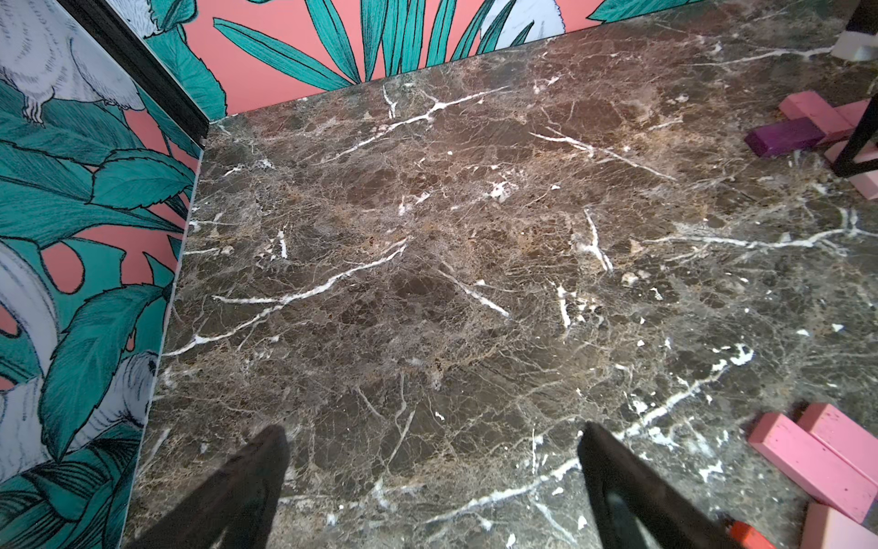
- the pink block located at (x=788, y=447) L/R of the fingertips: Right.
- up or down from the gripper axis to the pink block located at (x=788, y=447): Down.
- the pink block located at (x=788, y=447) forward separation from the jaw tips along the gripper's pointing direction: 81 mm.
